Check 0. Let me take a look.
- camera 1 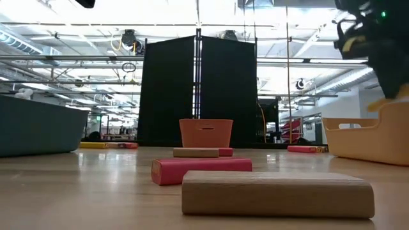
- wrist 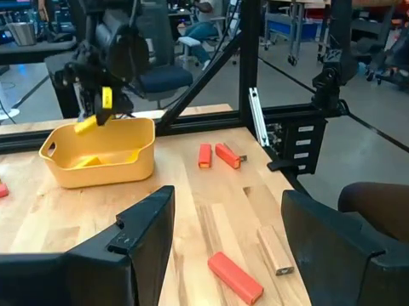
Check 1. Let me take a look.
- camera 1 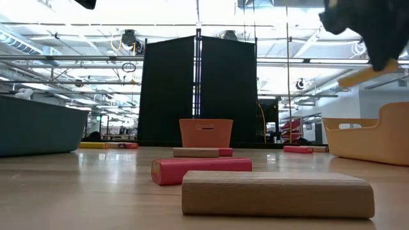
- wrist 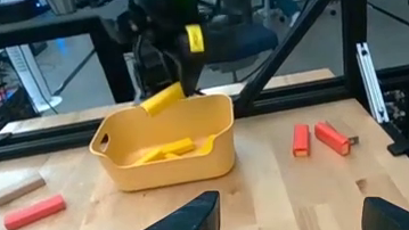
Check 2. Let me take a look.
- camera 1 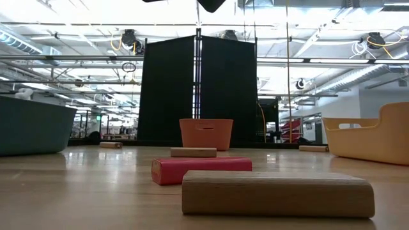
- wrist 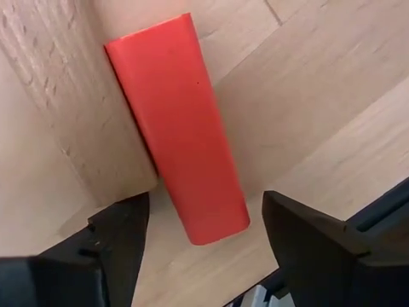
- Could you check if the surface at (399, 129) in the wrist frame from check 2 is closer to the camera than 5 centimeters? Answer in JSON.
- {"value": false}
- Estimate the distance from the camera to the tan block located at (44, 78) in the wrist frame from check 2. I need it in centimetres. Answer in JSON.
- {"value_cm": 7.1}
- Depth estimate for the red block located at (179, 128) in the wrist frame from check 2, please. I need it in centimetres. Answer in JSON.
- {"value_cm": 7.8}
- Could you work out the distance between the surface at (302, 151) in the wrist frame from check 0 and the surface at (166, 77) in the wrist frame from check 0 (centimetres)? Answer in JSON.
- {"value_cm": 151.8}
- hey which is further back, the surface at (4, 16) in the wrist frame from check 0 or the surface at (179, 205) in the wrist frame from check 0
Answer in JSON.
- {"value": "surface at (4, 16) in the wrist frame from check 0"}
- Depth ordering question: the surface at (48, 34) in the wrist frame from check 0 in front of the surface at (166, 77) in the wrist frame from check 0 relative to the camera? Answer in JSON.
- {"value": true}
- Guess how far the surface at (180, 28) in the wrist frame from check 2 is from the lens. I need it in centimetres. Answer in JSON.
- {"value_cm": 6.8}
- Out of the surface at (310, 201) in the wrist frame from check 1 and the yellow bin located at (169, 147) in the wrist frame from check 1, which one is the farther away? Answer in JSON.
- {"value": "yellow bin located at (169, 147) in the wrist frame from check 1"}
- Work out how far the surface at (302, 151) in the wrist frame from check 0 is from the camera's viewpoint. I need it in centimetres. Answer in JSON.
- {"value_cm": 80.2}
